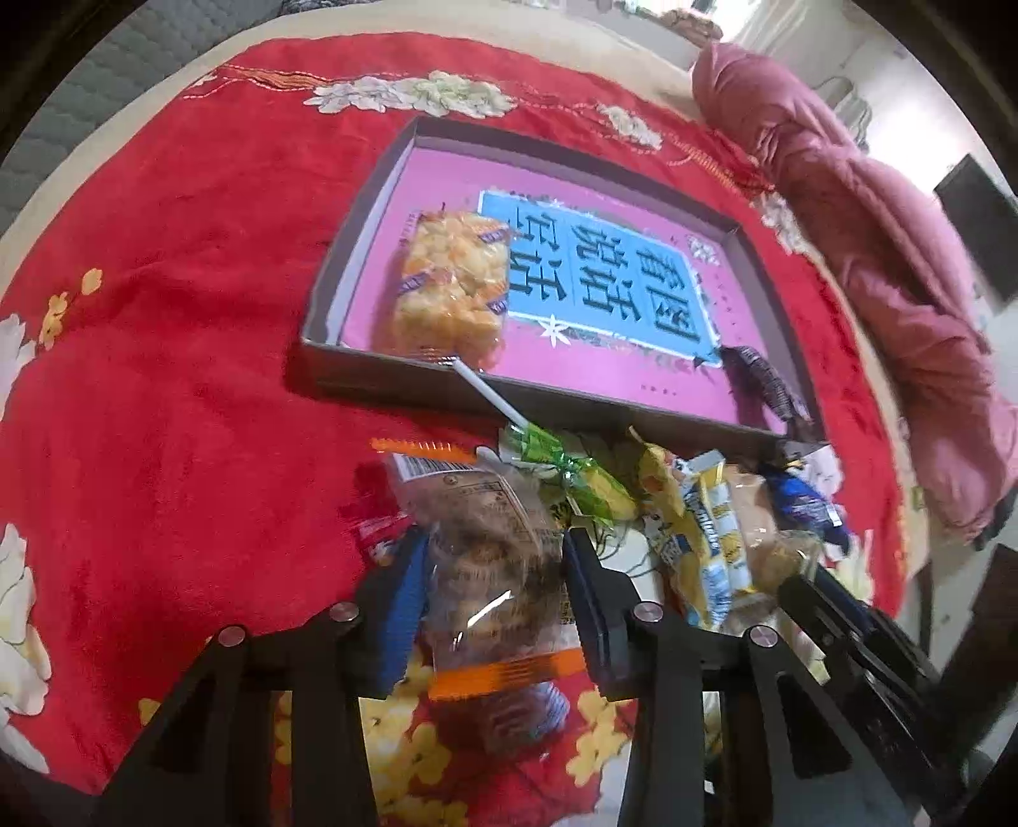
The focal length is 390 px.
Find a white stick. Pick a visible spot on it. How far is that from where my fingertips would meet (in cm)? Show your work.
Where the fingertips would meet: at (500, 537), depth ~ 13.1 cm
White stick: at (461, 366), depth ~ 13.3 cm
Forward = object depth - fingertip depth = 13.3 - 13.1 = 0.2 cm
Right of the fingertips ~ -1.4 cm
Down from the fingertips ~ -5.9 cm
Total distance = sqrt(forward**2 + right**2 + down**2) = sqrt(0.2**2 + (-1.4)**2 + (-5.9)**2) = 6.1 cm
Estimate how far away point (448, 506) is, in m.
0.120
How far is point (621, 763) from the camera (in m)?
0.116
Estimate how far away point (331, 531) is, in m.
0.130
